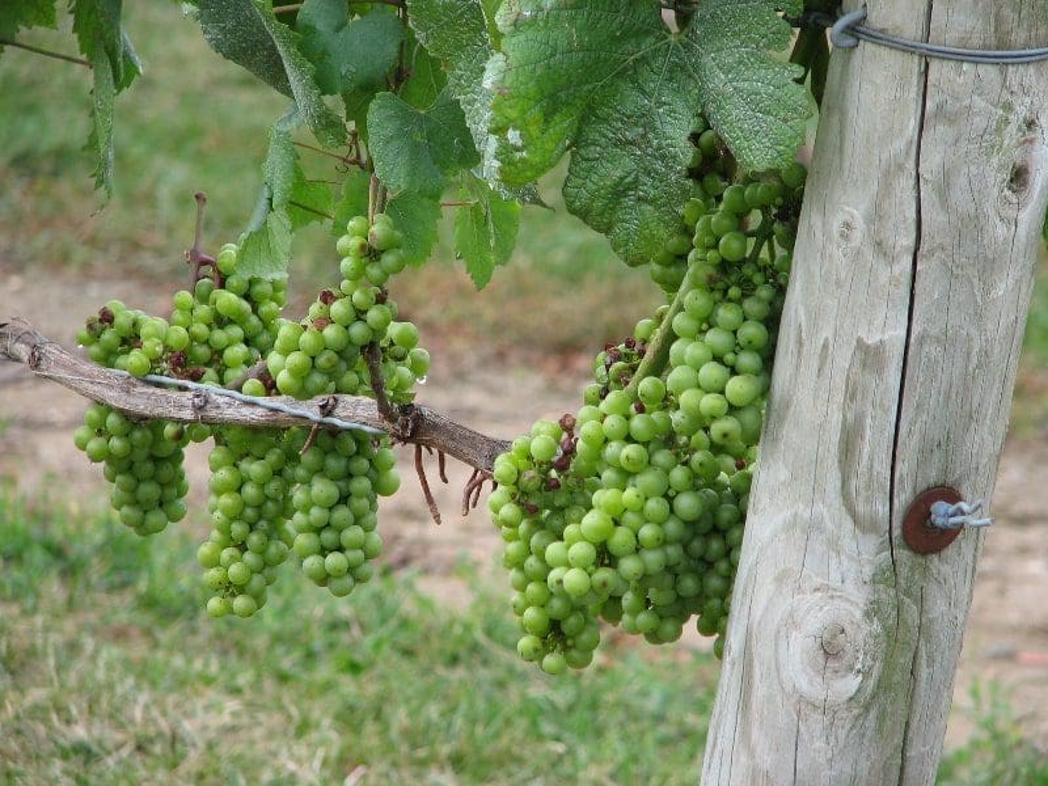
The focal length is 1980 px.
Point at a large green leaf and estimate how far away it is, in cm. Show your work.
Pixel: (274, 206)
Opposite edges: (262, 277), (290, 110)
Size in pixels = √((290 − 262)² + (277 − 110)²) = 169 px
Actual size ≈ 8.3 cm
Depth = focal length × actual size ÷ size in pixels = 1980 × 8.3 ÷ 169 = 97.2 cm
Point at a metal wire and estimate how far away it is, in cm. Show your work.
Pixel: (257, 402)
Opposite edges: (113, 371), (383, 431)
Size in pixels = √((383 − 113)² + (431 − 371)²) = 277 px
Actual size ≈ 14.4 cm
Depth = focal length × actual size ÷ size in pixels = 1980 × 14.4 ÷ 277 = 102.9 cm
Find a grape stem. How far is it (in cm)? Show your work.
Pixel: (662, 337)
Opposite edges: (633, 397), (696, 265)
Size in pixels = √((696 − 633)² + (397 − 265)²) = 146 px
Actual size ≈ 6.9 cm
Depth = focal length × actual size ÷ size in pixels = 1980 × 6.9 ÷ 146 = 93.6 cm
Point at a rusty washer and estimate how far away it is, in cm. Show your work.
Pixel: (922, 524)
Opposite edges: (918, 553), (941, 486)
Size in pixels = √((941 − 918)² + (553 − 486)²) = 71 px
Actual size ≈ 3.0 cm
Depth = focal length × actual size ÷ size in pixels = 1980 × 3.0 ÷ 71 = 83.7 cm
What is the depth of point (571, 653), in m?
0.940
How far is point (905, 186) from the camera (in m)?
0.822
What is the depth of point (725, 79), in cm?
84.3
